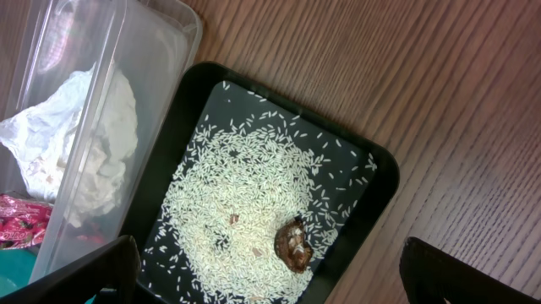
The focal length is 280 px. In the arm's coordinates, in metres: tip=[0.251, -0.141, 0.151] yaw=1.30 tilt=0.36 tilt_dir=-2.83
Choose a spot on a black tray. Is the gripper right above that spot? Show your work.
Black tray: pixel (204, 78)
Going straight down, the gripper lands at: (303, 167)
Gap right in the image ≈ -0.088 m
Gap up in the image ≈ 0.078 m
Image right, in the arm's axes = (cos(yaw), sin(yaw)) = (cos(1.30), sin(1.30)) = (0.267, 0.964)
Image up, in the arm's axes = (-sin(yaw), cos(yaw)) = (-0.964, 0.267)
Move = gap right * image right + gap up * image up = -0.088 * (0.267, 0.964) + 0.078 * (-0.964, 0.267) = (-0.099, -0.064) m
Target = tip + move = (0.251, -0.141) + (-0.099, -0.064) = (0.152, -0.205) m
Length of the move = sqrt((-0.099)^2 + (-0.064)^2) = 0.118 m
Lined up (within 0.02 m)? 0.118 >= 0.02, so no
